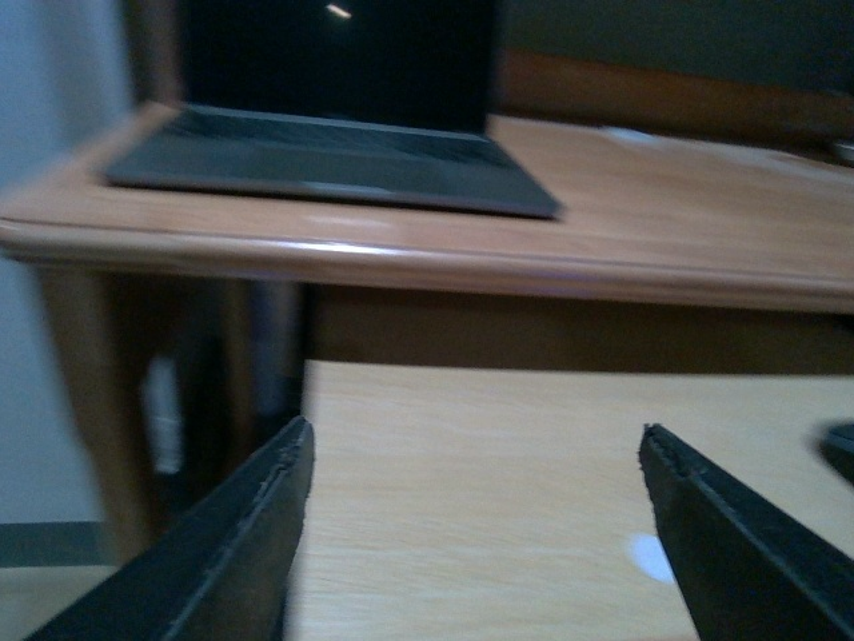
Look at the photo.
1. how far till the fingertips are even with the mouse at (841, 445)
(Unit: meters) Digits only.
0.170
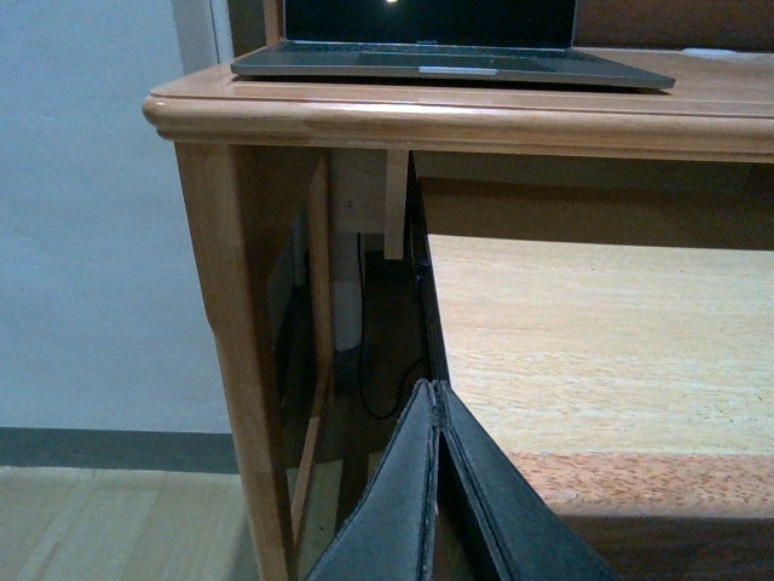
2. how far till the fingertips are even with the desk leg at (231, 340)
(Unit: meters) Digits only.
0.228
